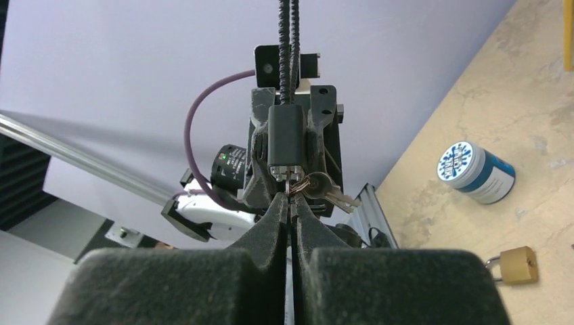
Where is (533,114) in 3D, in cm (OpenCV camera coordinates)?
(32.8, -7.2, 39.7)

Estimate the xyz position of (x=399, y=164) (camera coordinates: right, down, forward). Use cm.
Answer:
(24.6, -0.6, 67.4)

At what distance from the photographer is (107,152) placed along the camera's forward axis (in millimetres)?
767

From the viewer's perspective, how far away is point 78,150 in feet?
2.495

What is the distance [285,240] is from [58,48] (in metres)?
0.821

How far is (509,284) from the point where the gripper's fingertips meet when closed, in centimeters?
31.3

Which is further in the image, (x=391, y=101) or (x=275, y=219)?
(x=391, y=101)

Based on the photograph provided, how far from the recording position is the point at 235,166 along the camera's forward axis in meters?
0.314

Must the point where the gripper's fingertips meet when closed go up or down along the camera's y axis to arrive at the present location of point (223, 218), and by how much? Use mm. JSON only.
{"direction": "down", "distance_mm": 63}

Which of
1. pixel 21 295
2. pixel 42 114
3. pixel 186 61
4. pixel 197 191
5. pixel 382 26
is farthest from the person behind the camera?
pixel 21 295

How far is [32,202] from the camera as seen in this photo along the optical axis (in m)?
3.002

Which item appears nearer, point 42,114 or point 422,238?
point 422,238

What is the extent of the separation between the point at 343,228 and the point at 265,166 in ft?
1.181

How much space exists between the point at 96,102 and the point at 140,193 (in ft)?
0.813

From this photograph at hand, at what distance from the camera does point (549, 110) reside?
1.234 ft

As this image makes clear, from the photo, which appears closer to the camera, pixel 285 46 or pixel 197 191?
pixel 285 46

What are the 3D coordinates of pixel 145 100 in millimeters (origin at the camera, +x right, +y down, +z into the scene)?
(-349, -159, 696)

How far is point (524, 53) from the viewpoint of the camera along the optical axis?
18.29 inches

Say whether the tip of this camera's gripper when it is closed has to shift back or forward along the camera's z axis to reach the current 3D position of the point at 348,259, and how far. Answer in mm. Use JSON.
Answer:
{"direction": "back", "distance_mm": 116}

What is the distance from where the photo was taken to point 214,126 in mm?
715

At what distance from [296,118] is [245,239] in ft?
0.221

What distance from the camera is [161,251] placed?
0.113ft

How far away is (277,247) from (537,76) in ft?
1.698

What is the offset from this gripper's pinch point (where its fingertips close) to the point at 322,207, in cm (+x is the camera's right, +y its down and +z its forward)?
(2.4, 1.5, 6.9)

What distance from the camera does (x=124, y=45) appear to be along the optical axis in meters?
0.641

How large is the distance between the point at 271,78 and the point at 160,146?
572mm

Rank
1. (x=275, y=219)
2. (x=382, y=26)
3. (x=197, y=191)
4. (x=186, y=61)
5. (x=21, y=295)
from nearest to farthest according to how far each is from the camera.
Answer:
(x=275, y=219)
(x=197, y=191)
(x=382, y=26)
(x=186, y=61)
(x=21, y=295)
